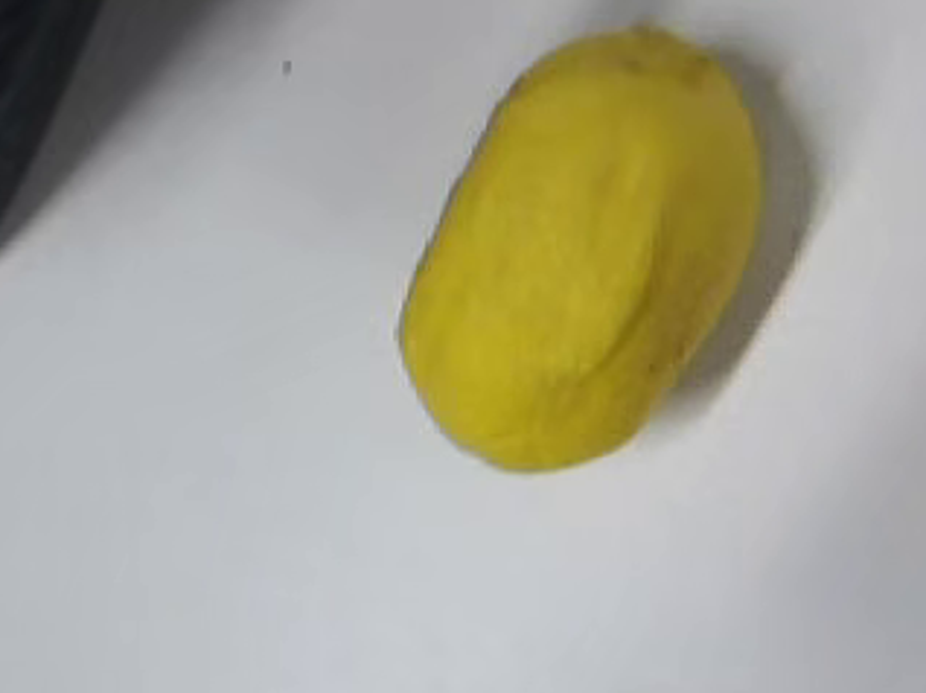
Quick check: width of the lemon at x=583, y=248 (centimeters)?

4.6 centimetres.

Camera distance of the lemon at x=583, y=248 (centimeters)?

20.3 centimetres.

